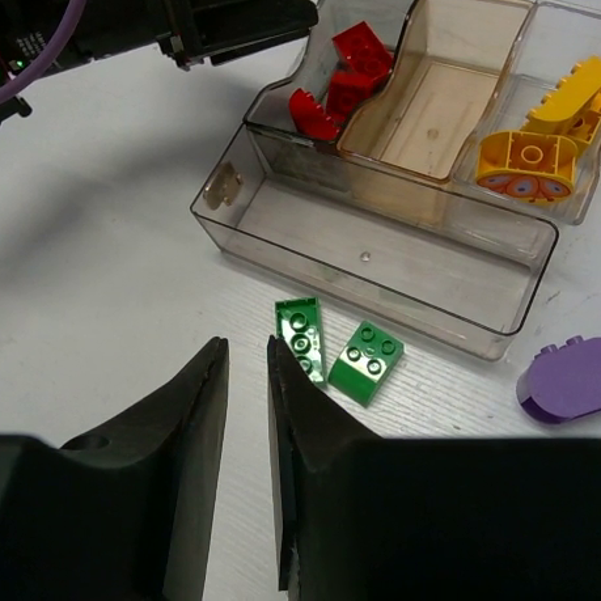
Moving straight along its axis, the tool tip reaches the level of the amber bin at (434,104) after 307 mm.
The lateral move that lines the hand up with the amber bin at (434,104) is 141 mm right.
